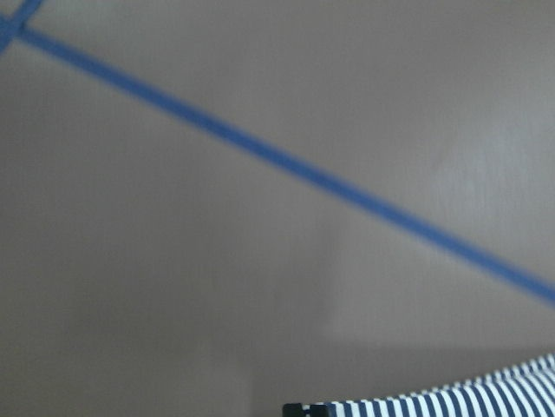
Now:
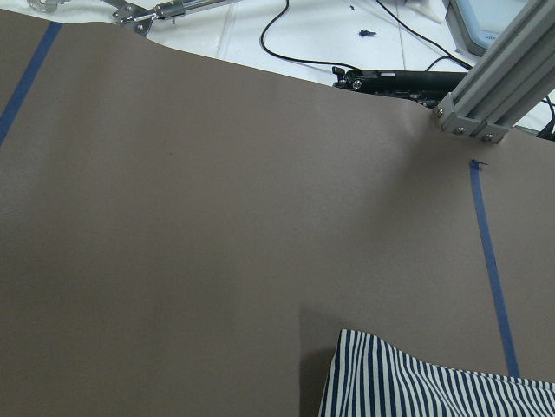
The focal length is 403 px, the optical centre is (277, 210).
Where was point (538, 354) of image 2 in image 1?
out of view
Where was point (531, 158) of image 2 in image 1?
out of view
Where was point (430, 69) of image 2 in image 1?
out of view
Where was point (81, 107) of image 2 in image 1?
out of view
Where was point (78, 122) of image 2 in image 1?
out of view
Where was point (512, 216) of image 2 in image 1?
out of view
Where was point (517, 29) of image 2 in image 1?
out of view
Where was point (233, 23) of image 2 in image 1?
out of view
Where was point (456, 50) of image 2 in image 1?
out of view
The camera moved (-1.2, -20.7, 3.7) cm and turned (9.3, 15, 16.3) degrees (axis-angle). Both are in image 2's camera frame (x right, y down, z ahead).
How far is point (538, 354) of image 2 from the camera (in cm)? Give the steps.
Match in image 1: out of view, so can't triangulate
Depth: about 30.9 cm
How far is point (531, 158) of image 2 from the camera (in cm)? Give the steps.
Match in image 1: out of view, so can't triangulate
Depth: about 41.5 cm
